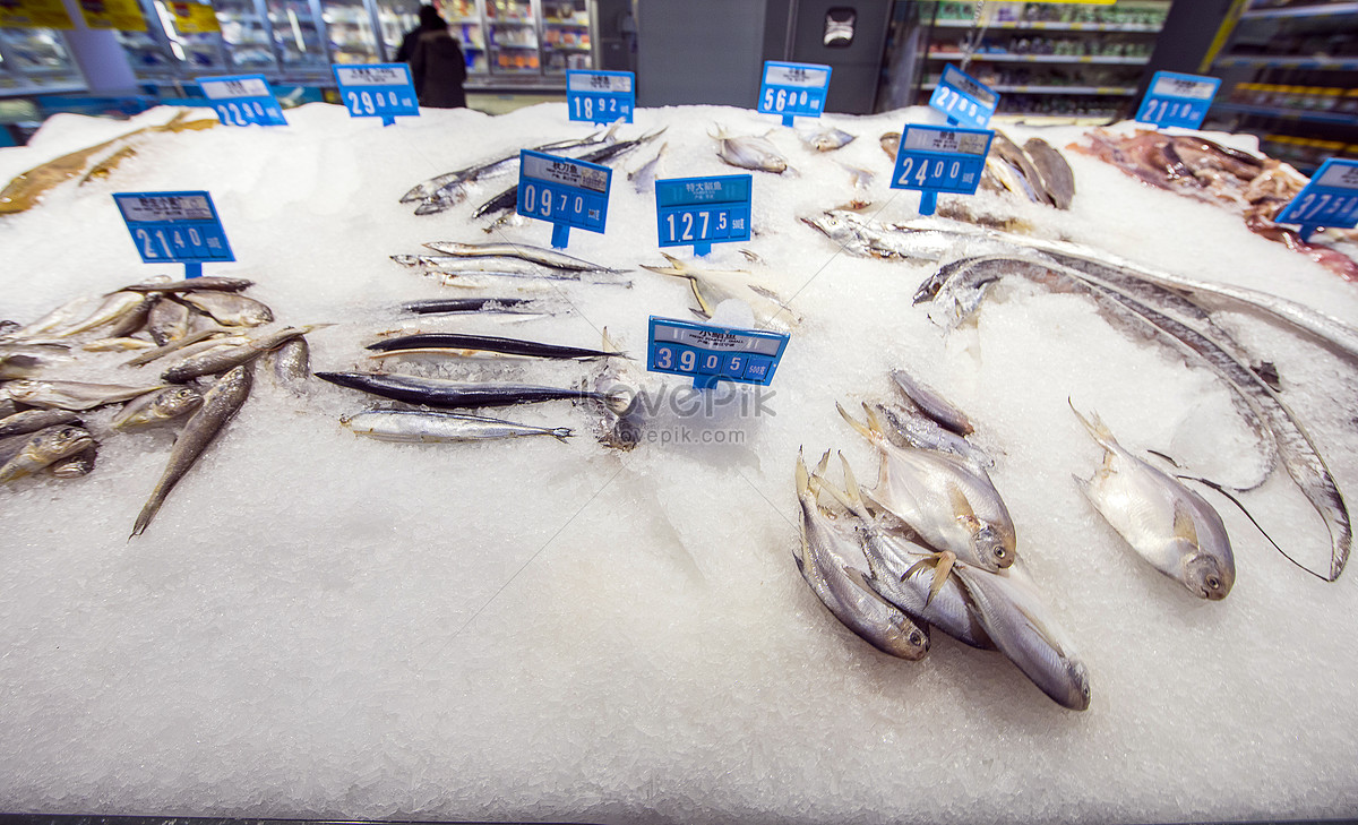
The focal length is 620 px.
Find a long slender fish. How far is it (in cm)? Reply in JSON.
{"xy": [454, 390], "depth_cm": 64.6}
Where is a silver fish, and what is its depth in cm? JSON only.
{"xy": [440, 427], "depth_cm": 62.0}
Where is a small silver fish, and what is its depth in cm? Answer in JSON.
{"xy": [1160, 517], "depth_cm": 55.1}
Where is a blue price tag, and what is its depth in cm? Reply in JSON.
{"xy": [713, 352], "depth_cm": 60.4}
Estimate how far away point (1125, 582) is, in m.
0.542
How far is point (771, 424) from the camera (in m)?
0.647
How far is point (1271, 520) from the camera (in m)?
0.588
